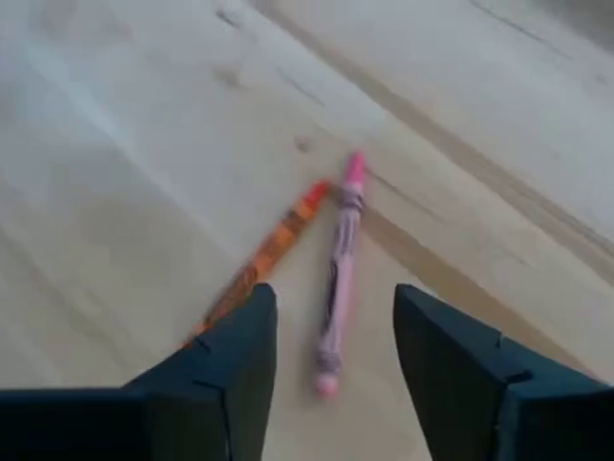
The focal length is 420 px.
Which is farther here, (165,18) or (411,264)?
(165,18)

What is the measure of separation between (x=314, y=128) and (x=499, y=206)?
0.08m

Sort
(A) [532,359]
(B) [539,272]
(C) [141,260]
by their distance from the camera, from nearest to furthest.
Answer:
(A) [532,359], (B) [539,272], (C) [141,260]

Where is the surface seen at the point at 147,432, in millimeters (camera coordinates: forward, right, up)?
(35, -13, -17)

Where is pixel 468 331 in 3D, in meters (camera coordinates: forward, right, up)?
(0.077, 0.030, -0.019)

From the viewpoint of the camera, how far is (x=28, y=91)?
195 millimetres

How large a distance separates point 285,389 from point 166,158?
109mm

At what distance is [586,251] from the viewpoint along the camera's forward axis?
0.15 metres

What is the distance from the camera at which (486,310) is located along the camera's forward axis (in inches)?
5.97

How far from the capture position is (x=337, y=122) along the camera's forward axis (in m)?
0.17

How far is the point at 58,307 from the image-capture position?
0.574ft

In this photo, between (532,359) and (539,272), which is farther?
(539,272)

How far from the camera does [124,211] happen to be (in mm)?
178

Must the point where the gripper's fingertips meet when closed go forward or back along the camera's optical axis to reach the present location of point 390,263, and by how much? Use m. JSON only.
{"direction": "forward", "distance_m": 0.050}

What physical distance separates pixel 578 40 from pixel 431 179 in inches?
3.16

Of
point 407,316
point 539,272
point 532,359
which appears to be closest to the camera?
point 532,359

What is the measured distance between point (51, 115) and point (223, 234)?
0.10m

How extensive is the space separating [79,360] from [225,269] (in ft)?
0.24

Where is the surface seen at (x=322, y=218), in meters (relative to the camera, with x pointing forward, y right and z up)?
(0.166, 0.006, 0.005)

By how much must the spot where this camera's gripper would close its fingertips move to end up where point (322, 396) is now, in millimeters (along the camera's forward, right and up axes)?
(45, -3, -43)

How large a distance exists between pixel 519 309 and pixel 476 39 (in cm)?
10.9

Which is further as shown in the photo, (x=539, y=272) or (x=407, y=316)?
(x=539, y=272)

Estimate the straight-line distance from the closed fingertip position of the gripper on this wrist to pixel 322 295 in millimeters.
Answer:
52

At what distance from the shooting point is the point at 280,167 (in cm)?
17.2

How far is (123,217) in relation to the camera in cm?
17.8

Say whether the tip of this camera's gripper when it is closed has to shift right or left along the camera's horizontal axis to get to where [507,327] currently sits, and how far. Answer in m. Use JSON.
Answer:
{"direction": "right", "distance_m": 0.063}

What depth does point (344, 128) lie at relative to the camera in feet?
0.56
